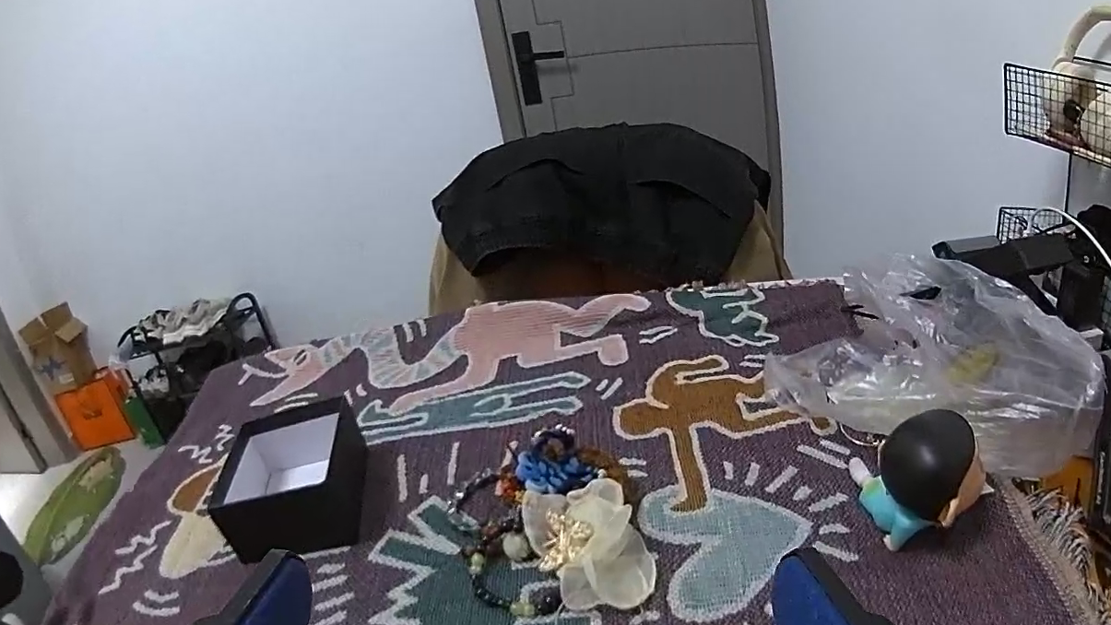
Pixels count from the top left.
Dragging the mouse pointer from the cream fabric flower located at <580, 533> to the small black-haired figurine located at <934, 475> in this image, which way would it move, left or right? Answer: right
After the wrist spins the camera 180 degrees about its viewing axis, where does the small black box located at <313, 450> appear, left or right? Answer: right
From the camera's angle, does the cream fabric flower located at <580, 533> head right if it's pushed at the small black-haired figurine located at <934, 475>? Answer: yes
